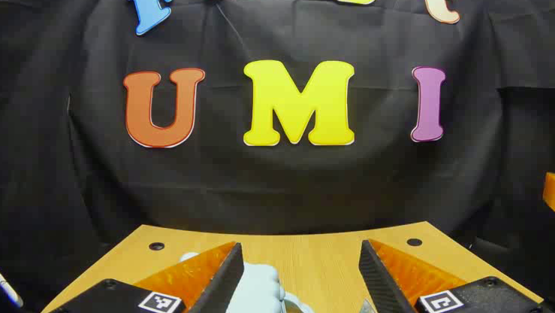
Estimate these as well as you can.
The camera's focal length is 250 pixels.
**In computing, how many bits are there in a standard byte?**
Eight bits

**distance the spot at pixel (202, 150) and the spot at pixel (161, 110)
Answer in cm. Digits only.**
20.9

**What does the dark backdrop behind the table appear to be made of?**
It appears to be made of black fabric.

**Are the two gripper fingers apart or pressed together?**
Spread apart

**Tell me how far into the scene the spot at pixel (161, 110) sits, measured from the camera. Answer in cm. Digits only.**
70.6

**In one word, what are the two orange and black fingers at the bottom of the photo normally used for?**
Gripping

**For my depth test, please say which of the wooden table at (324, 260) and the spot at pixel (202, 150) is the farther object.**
spot at pixel (202, 150)

